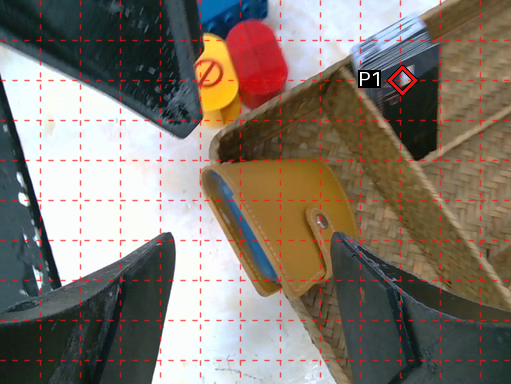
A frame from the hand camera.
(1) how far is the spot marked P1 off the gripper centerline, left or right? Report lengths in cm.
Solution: 9.4 cm to the right
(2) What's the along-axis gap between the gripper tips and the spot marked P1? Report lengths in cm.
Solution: roughly 11.6 cm
